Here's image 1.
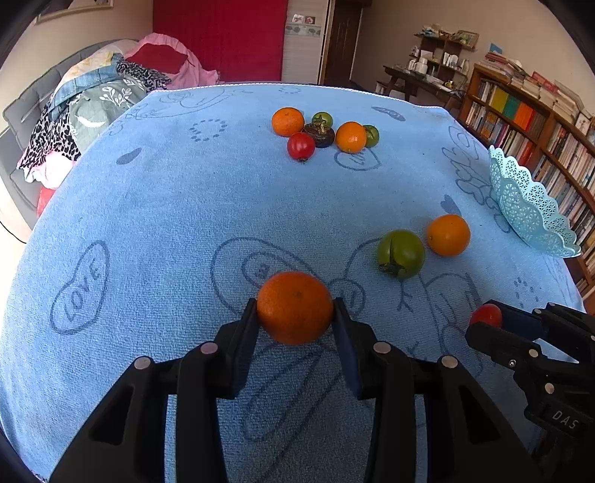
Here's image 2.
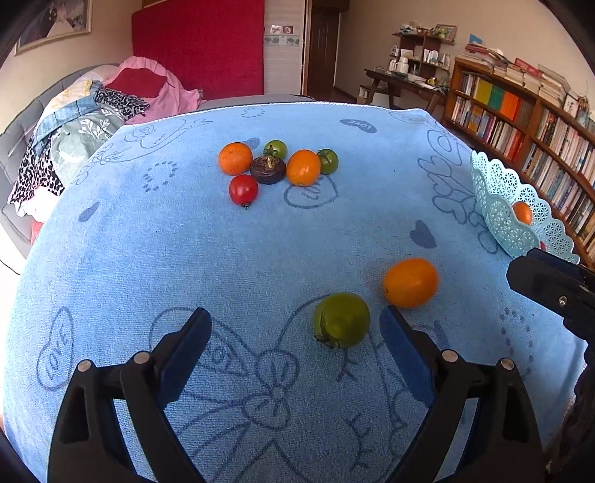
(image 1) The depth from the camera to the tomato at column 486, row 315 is 11 cm.
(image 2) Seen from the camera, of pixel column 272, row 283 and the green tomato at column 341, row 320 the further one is pixel column 272, row 283.
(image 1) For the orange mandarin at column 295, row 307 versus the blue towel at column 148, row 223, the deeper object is the blue towel.
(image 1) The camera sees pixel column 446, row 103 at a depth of 134 cm.
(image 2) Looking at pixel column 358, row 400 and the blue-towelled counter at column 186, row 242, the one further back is the blue-towelled counter at column 186, row 242.
